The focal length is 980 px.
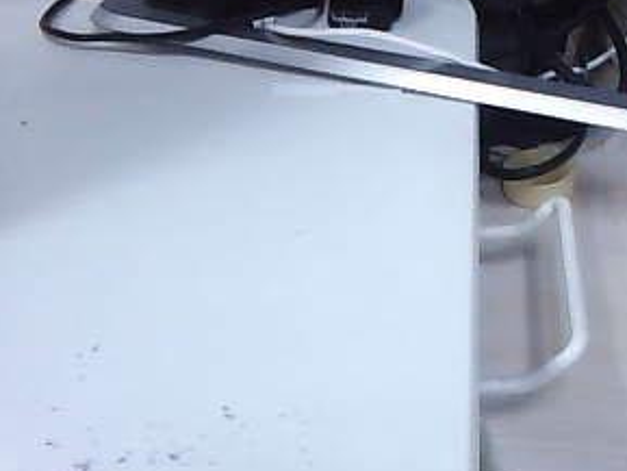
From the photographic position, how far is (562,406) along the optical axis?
32.8 cm

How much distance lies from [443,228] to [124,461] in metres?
0.126

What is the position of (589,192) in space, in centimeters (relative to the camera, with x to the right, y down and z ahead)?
(12.4, -1.9, 43.5)

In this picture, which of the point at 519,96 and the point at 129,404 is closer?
the point at 129,404

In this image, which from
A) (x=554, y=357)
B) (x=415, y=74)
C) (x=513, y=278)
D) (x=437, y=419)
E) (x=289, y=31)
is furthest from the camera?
(x=289, y=31)

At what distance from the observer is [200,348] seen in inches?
11.40

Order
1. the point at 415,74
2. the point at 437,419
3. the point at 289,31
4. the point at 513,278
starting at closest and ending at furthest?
the point at 437,419 < the point at 513,278 < the point at 415,74 < the point at 289,31

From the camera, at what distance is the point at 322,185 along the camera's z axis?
1.175 feet

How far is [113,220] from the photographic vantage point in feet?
1.167

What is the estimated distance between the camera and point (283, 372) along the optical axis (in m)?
0.276

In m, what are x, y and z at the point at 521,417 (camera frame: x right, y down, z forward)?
(0.069, 0.060, 0.325)

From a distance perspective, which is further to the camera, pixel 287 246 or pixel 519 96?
pixel 519 96

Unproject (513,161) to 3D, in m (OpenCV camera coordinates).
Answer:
(0.086, -0.032, 0.421)

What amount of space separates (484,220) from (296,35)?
125mm

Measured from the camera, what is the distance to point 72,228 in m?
0.353

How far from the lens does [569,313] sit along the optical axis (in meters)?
0.311

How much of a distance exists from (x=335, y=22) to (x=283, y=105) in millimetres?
70

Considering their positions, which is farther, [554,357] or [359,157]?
[359,157]

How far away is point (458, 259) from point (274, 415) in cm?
8.2

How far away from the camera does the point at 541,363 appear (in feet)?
1.089

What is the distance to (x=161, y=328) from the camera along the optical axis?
0.300 metres

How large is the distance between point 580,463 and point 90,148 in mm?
224

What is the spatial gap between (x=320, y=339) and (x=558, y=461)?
89 millimetres
